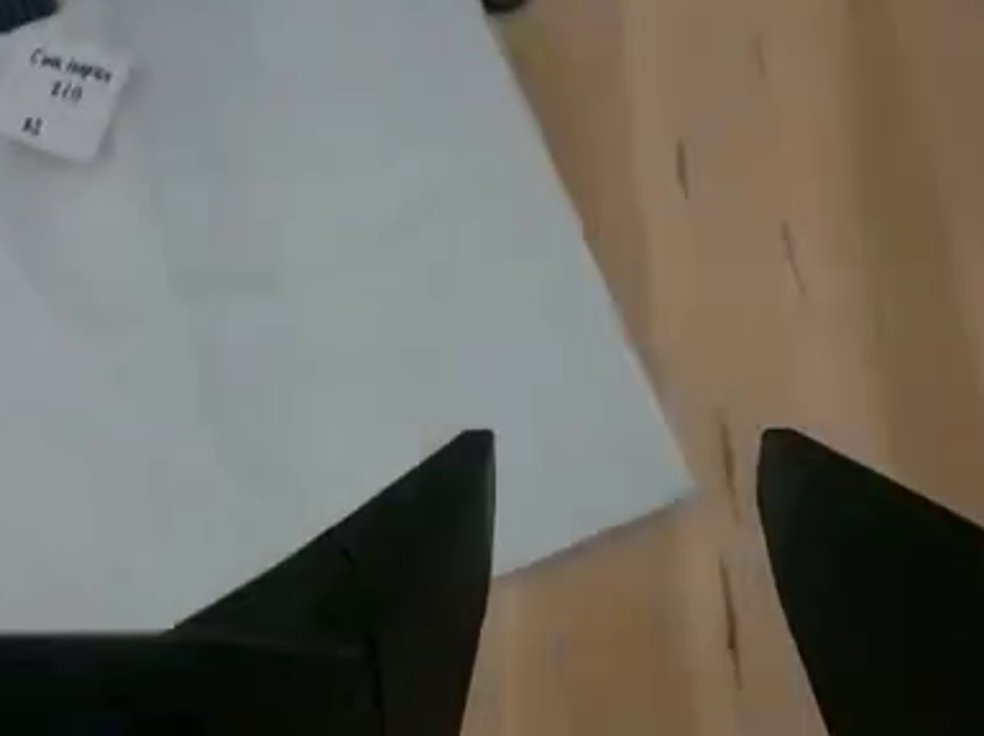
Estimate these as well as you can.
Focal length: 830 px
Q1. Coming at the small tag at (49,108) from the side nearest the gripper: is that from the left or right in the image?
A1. Right.

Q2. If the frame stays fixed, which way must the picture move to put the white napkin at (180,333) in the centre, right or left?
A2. Right.

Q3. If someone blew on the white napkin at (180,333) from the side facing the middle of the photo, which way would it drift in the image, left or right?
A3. Left.

